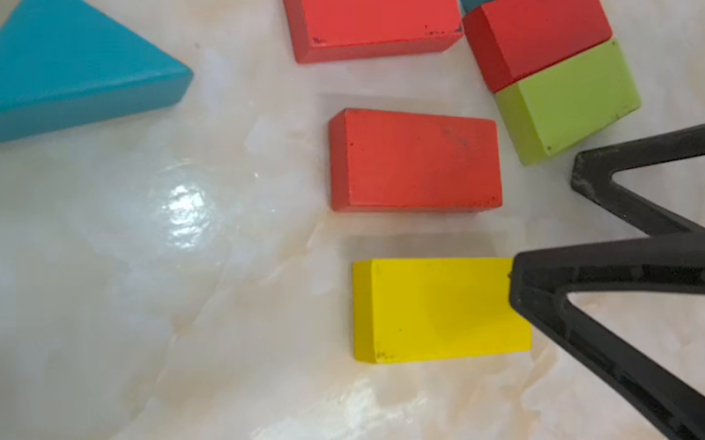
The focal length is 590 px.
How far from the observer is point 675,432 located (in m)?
0.14

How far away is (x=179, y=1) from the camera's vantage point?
0.18 meters

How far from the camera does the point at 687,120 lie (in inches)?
10.77

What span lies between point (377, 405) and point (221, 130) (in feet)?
0.31

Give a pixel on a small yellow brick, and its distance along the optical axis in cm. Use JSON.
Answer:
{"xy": [439, 307], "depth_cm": 18.9}

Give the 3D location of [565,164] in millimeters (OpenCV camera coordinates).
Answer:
(87, -22, 239)

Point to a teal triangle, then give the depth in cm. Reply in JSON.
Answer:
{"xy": [64, 69], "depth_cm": 14.0}

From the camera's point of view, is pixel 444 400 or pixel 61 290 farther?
pixel 444 400

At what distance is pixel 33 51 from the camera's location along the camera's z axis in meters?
0.14

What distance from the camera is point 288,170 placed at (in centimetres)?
19.1

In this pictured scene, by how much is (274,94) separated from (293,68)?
0.038ft

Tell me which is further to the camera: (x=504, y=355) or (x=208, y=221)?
(x=504, y=355)

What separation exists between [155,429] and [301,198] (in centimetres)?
7.5

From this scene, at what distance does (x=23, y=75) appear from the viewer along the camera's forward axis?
13.6 cm

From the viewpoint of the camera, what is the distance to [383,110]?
191mm

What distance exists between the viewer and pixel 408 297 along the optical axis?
0.610 ft

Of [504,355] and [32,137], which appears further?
[504,355]

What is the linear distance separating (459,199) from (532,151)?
0.04 meters

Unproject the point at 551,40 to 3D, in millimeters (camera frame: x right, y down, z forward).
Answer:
(77, -66, 223)
